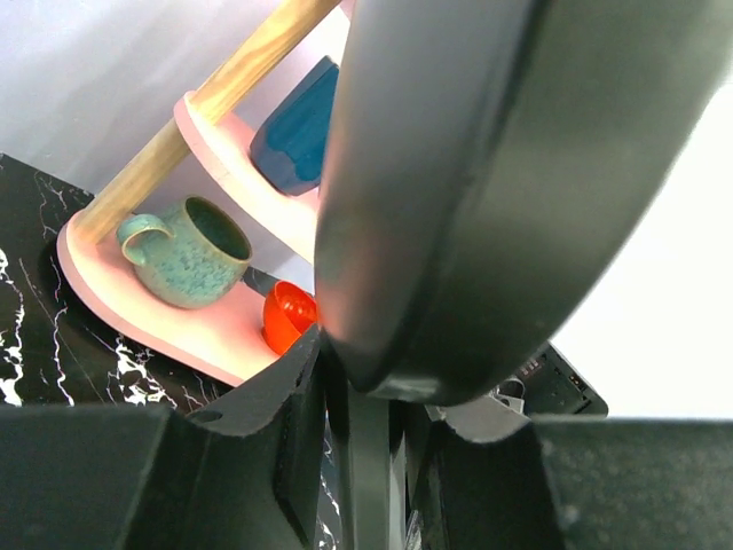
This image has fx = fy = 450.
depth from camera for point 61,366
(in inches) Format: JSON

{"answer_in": 13.5}

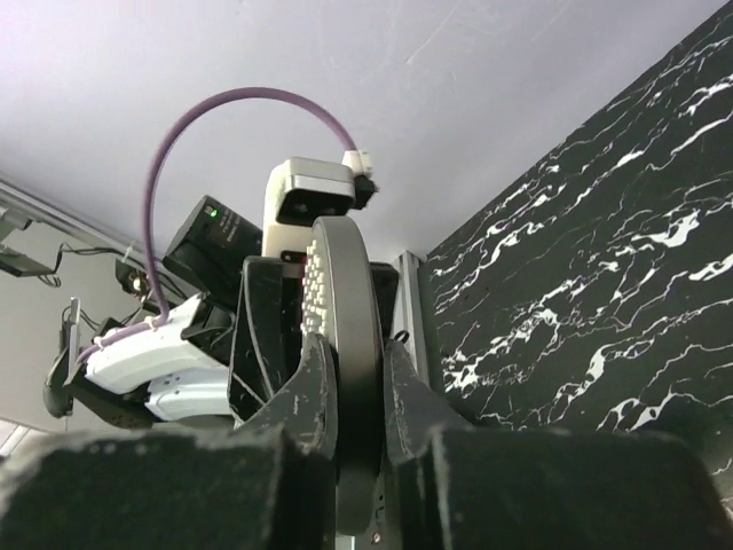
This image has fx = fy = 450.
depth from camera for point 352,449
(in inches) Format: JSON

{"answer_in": 4.2}

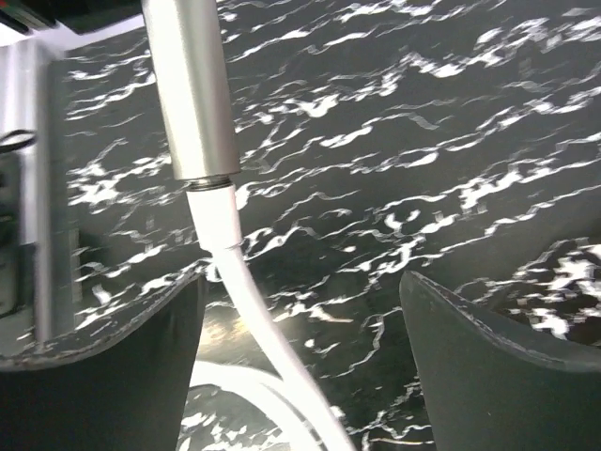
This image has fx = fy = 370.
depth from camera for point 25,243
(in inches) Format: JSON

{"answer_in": 14.7}

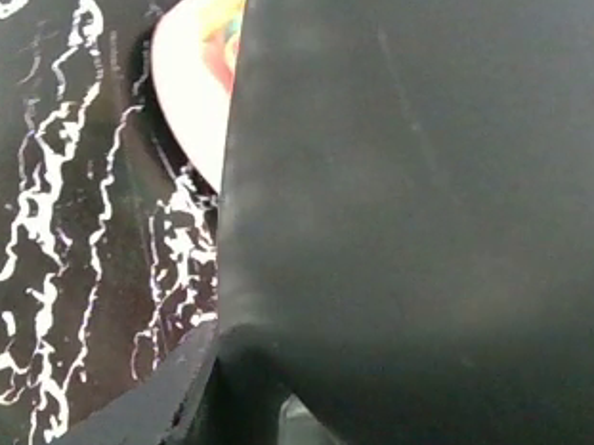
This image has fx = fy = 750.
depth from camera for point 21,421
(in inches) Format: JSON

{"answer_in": 13.6}

